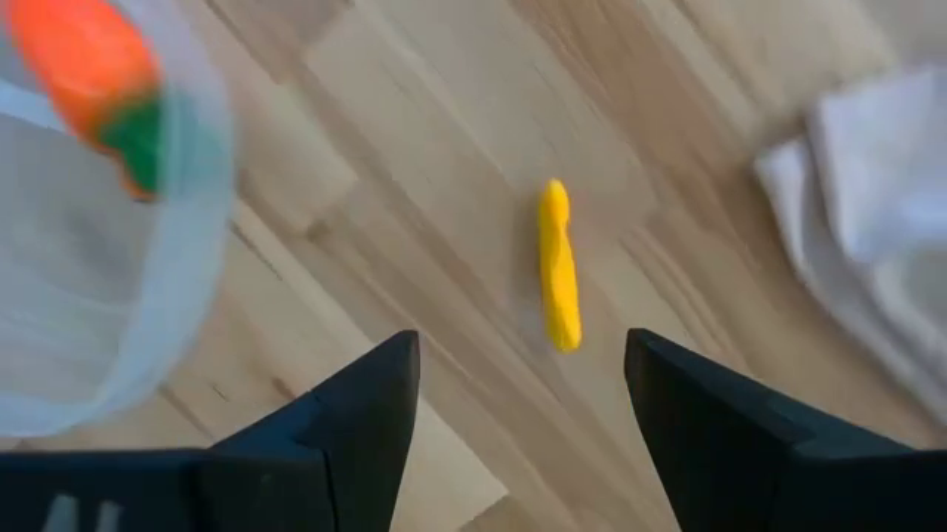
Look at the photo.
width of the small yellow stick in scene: 14 mm
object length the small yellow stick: 68 mm
